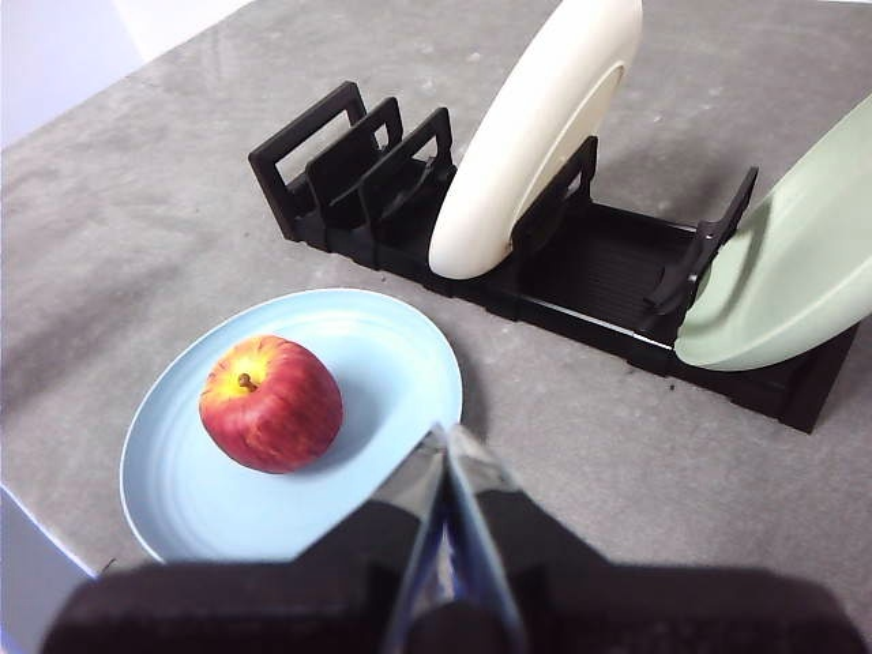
[request] Give your best guess for how wide the apple is.
[reply] 7.6 cm
[request] Compute the norm of the vector from the blue plate @ (195, 504) to the apple @ (270, 401).
[reply] 9.0 cm
[request] Camera-to-apple range?
[reply] 31.0 cm
